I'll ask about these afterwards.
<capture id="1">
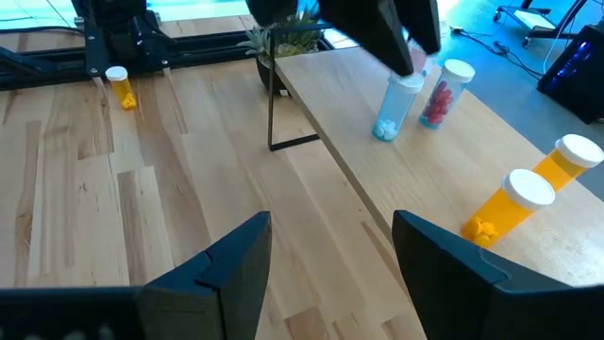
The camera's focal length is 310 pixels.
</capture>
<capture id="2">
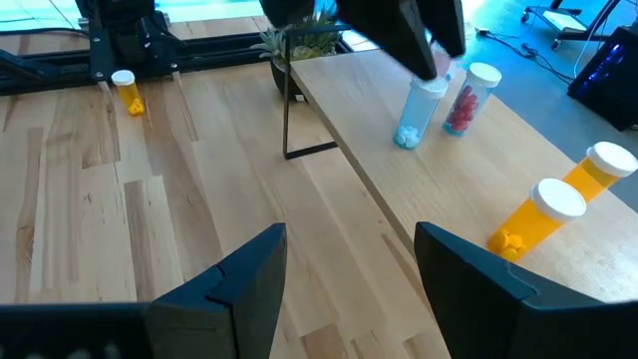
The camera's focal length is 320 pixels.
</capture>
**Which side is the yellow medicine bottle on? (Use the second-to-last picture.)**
Left

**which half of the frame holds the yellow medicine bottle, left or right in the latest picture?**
Left

